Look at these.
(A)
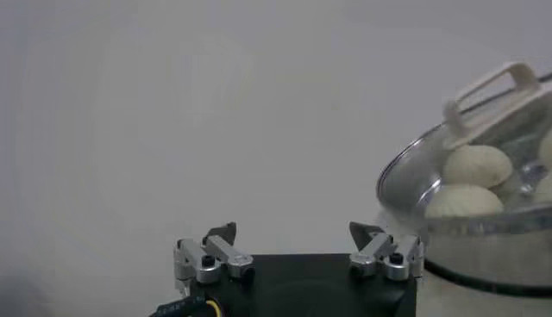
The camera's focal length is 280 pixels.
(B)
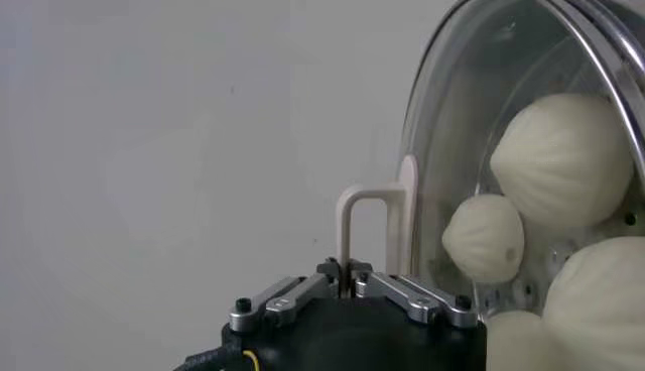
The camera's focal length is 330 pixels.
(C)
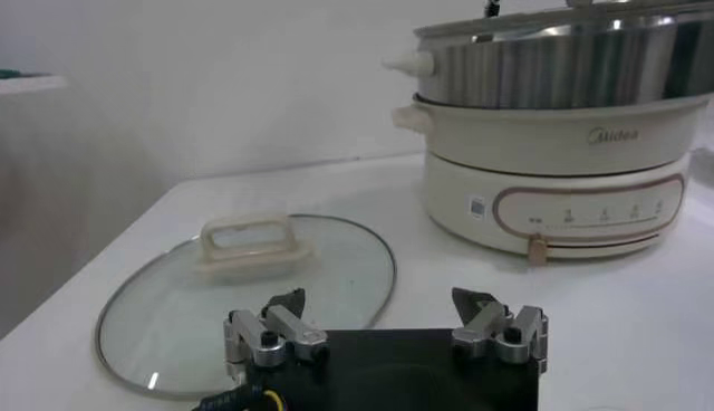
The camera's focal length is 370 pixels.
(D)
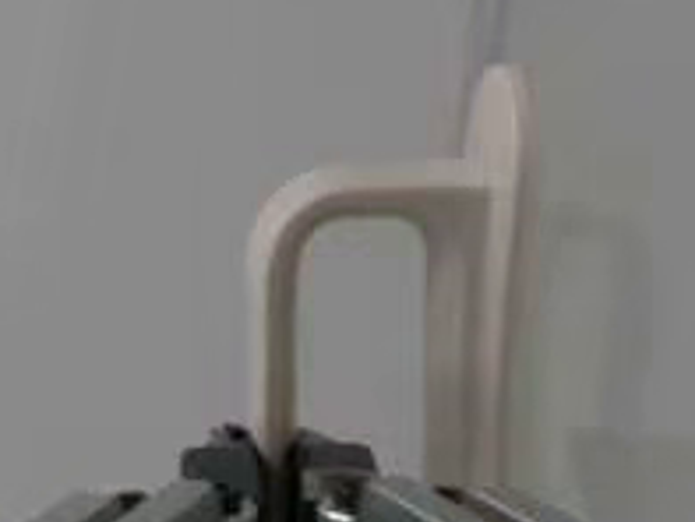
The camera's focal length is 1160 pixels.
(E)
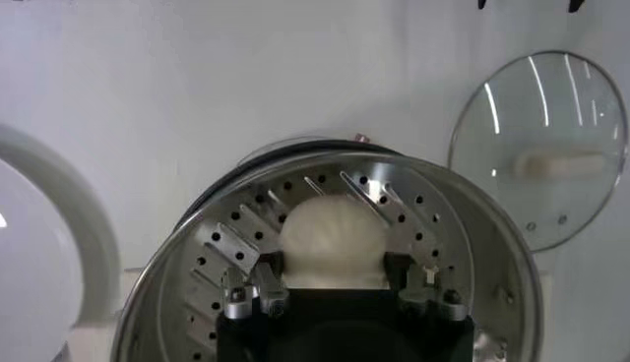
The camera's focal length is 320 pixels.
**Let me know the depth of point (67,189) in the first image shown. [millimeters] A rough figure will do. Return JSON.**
{"result_mm": 610}

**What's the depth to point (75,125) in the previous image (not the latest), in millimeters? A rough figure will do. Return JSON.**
{"result_mm": 555}

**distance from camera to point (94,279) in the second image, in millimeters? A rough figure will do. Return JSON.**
{"result_mm": 549}

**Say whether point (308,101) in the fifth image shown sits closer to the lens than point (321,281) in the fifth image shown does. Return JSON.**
{"result": false}

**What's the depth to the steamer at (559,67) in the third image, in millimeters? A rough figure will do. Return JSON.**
{"result_mm": 281}

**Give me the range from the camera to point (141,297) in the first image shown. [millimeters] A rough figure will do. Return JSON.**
{"result_mm": 636}

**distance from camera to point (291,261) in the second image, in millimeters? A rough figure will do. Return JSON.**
{"result_mm": 527}

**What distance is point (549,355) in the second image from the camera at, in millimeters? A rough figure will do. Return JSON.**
{"result_mm": 192}

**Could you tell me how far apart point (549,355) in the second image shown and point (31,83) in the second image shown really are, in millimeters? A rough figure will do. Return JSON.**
{"result_mm": 744}

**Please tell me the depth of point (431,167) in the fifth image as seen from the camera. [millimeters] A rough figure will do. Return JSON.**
{"result_mm": 199}

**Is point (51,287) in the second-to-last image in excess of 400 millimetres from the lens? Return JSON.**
{"result": true}

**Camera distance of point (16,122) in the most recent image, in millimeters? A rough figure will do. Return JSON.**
{"result_mm": 336}

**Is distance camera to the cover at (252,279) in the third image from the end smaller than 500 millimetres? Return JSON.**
{"result": true}

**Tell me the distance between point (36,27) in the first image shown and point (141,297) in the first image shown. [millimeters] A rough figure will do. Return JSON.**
{"result_mm": 615}

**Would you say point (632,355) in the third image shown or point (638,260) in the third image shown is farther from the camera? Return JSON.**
{"result": "point (638,260) in the third image shown"}

